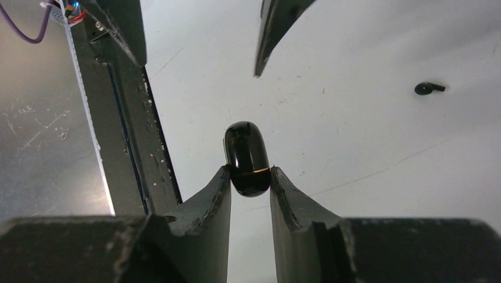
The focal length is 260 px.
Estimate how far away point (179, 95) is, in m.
0.383
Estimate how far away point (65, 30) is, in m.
0.443
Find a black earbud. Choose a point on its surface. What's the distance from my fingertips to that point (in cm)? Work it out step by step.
Where the fingertips would meet: pixel (251, 171), depth: about 14.9 cm
Black earbud: pixel (244, 142), depth: about 13.7 cm
Forward = object depth - fingertip depth = 13.7 - 14.9 = -1.2 cm
Right of the fingertips: about -0.4 cm
Down from the fingertips: about -1.7 cm
Straight-line distance = sqrt(forward^2 + right^2 + down^2) = sqrt((-1.2)^2 + (-0.4)^2 + (-1.7)^2) = 2.1 cm
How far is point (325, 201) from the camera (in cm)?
32.4
